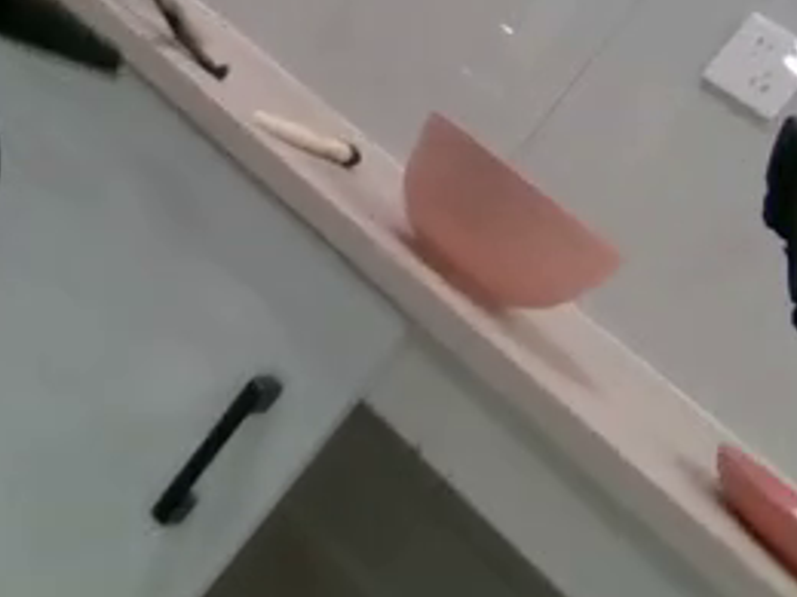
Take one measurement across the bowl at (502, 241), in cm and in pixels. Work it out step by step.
Real size ~ 12.0 cm
Opposite edges: (406, 166), (575, 298)
Size in pixels = sqrt((575 - 406)**2 + (298 - 166)**2) = 214 px
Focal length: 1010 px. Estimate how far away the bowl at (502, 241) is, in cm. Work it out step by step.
Distance = focal length * real size / size in pixels = 1010 * 12.0 / 214 = 56.6 cm
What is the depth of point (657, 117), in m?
1.046
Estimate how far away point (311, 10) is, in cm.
126.1
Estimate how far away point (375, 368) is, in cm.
51.4
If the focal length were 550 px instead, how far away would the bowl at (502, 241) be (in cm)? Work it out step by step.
Distance = focal length * real size / size in pixels = 550 * 12.0 / 214 = 30.8 cm
